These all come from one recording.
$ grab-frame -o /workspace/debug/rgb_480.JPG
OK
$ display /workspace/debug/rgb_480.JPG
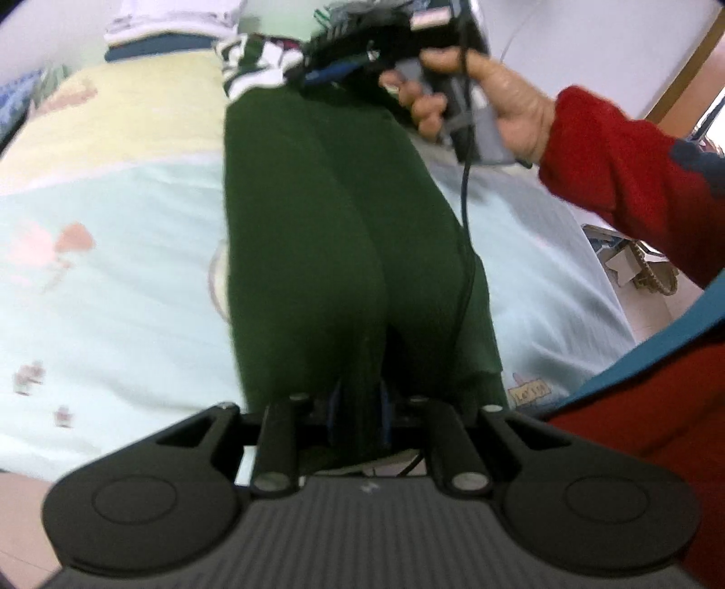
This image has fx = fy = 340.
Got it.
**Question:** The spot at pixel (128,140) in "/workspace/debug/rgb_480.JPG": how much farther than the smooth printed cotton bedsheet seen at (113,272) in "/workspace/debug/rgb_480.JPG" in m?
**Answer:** 0.090 meters farther.

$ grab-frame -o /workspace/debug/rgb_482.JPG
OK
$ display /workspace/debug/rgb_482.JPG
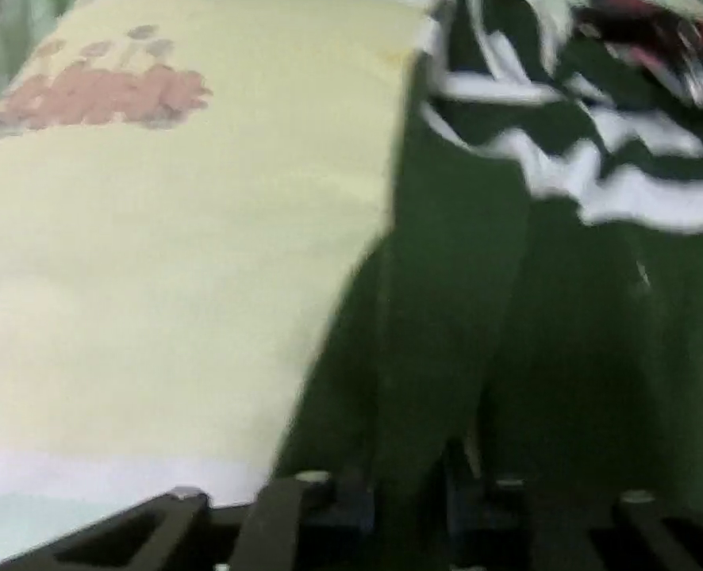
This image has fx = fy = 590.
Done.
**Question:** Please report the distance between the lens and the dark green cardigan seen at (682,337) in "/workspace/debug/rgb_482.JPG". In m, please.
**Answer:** I'd estimate 0.205 meters.

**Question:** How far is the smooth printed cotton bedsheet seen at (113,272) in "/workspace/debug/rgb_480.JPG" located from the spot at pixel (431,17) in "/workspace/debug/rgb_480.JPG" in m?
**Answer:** About 0.332 meters.

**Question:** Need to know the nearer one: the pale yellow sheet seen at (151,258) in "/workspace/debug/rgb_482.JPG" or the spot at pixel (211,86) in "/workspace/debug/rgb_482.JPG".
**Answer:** The pale yellow sheet seen at (151,258) in "/workspace/debug/rgb_482.JPG", I think.

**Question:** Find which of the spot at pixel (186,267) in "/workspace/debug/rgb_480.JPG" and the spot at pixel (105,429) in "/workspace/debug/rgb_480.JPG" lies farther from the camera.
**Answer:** the spot at pixel (186,267) in "/workspace/debug/rgb_480.JPG"

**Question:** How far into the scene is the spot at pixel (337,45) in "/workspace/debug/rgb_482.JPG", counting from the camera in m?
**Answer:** Close to 0.319 meters.

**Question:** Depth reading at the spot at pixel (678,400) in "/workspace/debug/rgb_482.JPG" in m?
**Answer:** The camera is 0.188 meters from the spot at pixel (678,400) in "/workspace/debug/rgb_482.JPG".

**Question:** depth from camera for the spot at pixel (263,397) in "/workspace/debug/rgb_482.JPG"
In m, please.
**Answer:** Looks like 0.193 meters.

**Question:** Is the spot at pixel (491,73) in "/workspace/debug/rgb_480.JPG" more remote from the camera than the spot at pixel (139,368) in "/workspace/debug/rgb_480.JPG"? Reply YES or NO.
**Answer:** YES

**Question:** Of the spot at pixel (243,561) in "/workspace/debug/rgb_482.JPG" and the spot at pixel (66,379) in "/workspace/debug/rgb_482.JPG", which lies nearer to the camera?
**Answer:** Pretty sure it's the spot at pixel (243,561) in "/workspace/debug/rgb_482.JPG".

